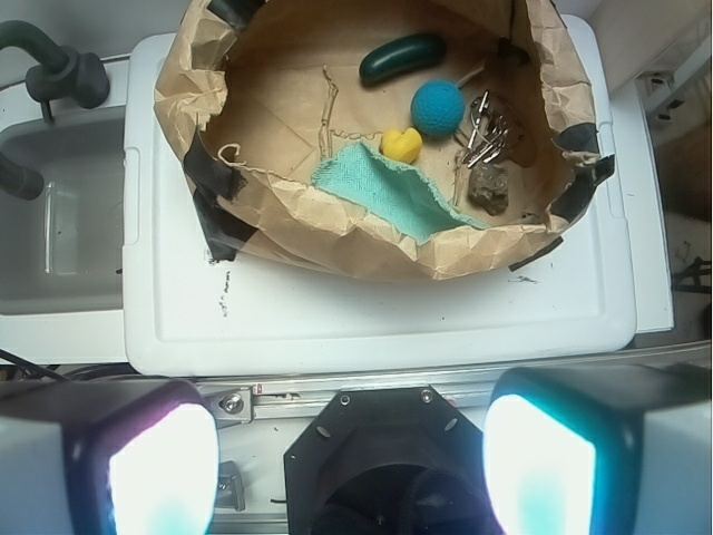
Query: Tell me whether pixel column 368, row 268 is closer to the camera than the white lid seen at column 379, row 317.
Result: Yes
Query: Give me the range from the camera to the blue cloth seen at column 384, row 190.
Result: ~29.5cm
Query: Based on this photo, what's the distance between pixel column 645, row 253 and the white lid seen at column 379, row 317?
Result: ~22.7cm
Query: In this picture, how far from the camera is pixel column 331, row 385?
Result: ~28.6cm
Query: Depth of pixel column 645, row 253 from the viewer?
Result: ~28.4cm
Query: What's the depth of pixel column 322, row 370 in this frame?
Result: ~28.6cm
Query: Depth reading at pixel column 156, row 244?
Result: ~30.0cm
